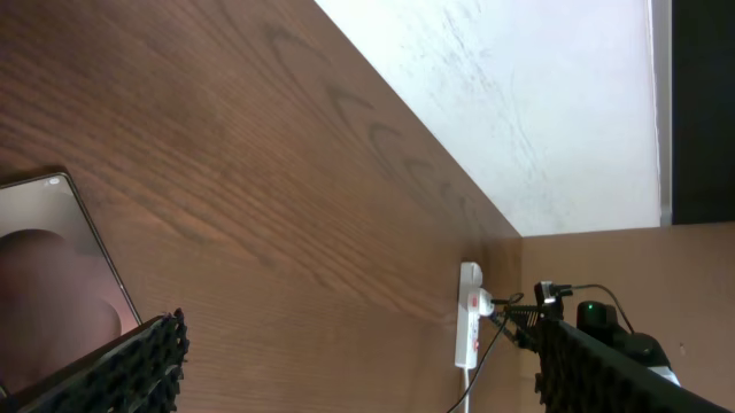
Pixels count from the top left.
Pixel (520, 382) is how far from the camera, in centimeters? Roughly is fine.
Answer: 102
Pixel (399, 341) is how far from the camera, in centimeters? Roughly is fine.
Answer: 57
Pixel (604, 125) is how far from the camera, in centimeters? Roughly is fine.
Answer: 65
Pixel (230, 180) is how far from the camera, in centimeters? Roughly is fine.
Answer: 37
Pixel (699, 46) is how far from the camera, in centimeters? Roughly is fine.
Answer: 51
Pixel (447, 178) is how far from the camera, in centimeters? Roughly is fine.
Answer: 78
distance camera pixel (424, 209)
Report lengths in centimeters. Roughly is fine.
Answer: 69
